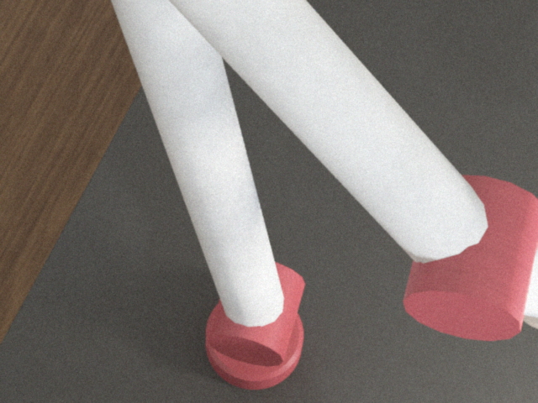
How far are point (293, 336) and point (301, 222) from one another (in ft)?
0.438

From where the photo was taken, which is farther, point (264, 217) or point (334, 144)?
point (264, 217)

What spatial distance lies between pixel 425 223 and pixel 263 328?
43.7 centimetres

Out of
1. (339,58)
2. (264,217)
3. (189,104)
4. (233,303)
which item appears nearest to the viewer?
(339,58)

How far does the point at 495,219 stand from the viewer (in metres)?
0.786

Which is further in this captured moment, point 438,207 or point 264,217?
point 264,217

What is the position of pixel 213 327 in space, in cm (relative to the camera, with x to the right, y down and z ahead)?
(-4.8, 10.8, 120.5)

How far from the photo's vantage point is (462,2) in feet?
4.818

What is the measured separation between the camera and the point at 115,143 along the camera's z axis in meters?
1.387

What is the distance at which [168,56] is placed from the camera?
2.624 feet

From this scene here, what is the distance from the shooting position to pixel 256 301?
1138mm

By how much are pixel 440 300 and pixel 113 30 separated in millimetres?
1671

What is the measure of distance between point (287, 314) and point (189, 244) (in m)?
0.178

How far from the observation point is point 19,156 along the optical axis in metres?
2.277

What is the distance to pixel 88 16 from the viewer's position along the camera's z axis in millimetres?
2389

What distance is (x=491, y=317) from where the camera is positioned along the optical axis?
0.787 m

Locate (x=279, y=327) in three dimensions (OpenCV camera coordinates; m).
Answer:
(0.009, 0.107, 1.195)

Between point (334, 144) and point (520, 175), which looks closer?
point (334, 144)

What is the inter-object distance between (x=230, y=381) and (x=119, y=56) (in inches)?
46.21

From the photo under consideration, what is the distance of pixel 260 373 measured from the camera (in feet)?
4.134

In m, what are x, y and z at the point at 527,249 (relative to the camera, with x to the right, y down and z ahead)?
(0.147, 0.027, 0.793)

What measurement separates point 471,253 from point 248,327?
43.3cm

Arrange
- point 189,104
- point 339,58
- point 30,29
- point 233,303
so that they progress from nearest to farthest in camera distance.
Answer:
point 339,58 < point 189,104 < point 233,303 < point 30,29
